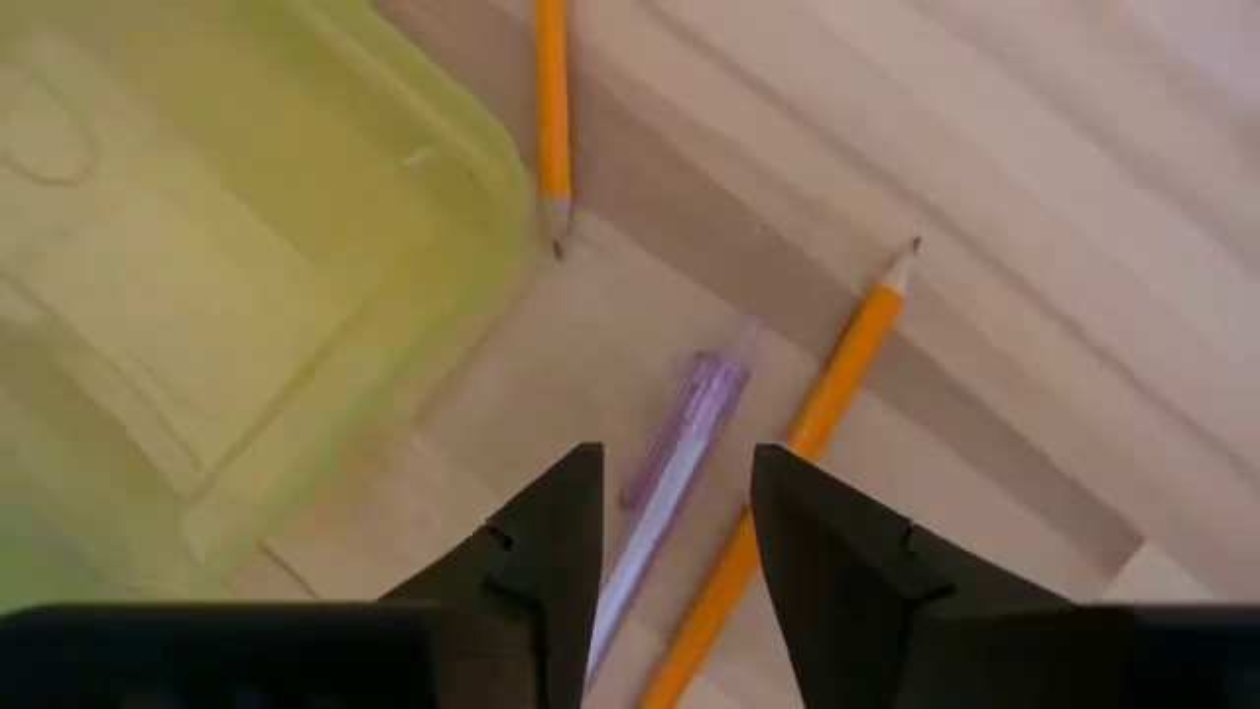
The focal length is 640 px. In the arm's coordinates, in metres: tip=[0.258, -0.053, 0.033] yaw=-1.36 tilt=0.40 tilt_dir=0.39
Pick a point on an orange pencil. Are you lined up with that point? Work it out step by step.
Orange pencil: at (833, 392)
Spot straight below the gripper: (680, 434)
Offset right in the picture ≈ 0.041 m
Offset up in the picture ≈ 0.011 m
Picture right, in the arm's axes = (cos(yaw), sin(yaw)) = (cos(-1.36), sin(-1.36)) = (0.209, -0.978)
Picture up, in the arm's axes = (-sin(yaw), cos(yaw)) = (0.978, 0.209)
Move = offset right × picture right + offset up × picture up = 0.041 × (0.209, -0.978) + 0.011 × (0.978, 0.209) = (0.019, -0.038) m
New position = tip + move = (0.258, -0.053) + (0.019, -0.038) = (0.277, -0.091) m
Length of the move = √(0.019² + (-0.038)²) = 0.042 m
Lined up (within 0.02 m)? 0.042 ≥ 0.02, so no
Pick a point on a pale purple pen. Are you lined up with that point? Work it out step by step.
Pale purple pen: at (690, 432)
Spot straight below the gripper: (680, 434)
Offset right in the picture ≈ 0.003 m
Offset up in the picture ≈ 0.000 m
Picture right, in the arm's axes = (cos(yaw), sin(yaw)) = (cos(-1.36), sin(-1.36)) = (0.209, -0.978)
Picture up, in the arm's axes = (-sin(yaw), cos(yaw)) = (0.978, 0.209)
Move = offset right × picture right + offset up × picture up = 0.003 × (0.209, -0.978) + 0.000 × (0.978, 0.209) = (0.001, -0.003) m
New position = tip + move = (0.258, -0.053) + (0.001, -0.003) = (0.259, -0.056) m
Length of the move = √(0.001² + (-0.003)²) = 0.003 m
Lined up (within 0.02 m)? 0.003 < 0.02, so yes
